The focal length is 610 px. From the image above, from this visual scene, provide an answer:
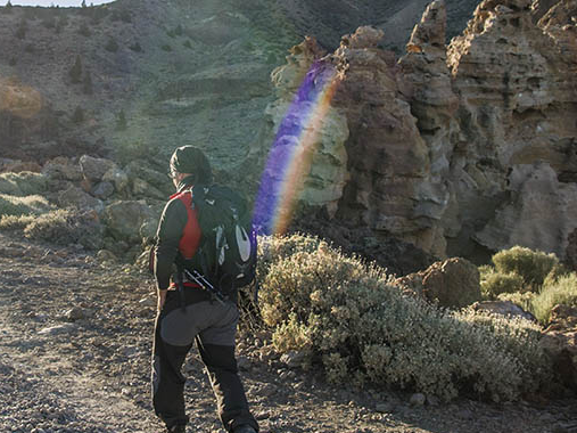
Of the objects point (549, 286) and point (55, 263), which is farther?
point (549, 286)

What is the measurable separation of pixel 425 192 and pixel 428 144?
1.70 meters

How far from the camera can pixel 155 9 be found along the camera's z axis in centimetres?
5009

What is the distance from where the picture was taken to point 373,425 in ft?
15.7

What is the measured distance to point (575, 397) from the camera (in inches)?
223

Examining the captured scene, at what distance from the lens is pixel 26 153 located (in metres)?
23.6

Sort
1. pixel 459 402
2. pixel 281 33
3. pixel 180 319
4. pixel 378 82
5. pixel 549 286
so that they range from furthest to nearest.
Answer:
1. pixel 281 33
2. pixel 378 82
3. pixel 549 286
4. pixel 459 402
5. pixel 180 319

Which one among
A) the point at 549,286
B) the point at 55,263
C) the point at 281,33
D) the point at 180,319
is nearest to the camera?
the point at 180,319

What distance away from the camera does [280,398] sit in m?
5.10

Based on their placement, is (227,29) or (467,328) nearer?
(467,328)

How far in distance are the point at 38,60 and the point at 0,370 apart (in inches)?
1385

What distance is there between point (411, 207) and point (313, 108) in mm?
3158

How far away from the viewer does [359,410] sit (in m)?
5.00

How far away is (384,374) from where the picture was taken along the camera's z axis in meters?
5.46

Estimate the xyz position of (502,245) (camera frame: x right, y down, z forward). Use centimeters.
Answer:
(522, 64, 1673)

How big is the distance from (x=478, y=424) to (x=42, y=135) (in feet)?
84.5

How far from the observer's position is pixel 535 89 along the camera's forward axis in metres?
17.7

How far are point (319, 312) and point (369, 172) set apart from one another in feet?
28.6

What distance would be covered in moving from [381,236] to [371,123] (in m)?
2.53

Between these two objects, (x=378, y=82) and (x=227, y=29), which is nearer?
(x=378, y=82)

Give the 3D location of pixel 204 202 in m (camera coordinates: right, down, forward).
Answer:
(-0.51, -0.09, 3.63)

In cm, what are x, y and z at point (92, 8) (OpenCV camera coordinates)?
(-1599, -1705, 4655)

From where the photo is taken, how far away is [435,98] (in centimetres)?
1571
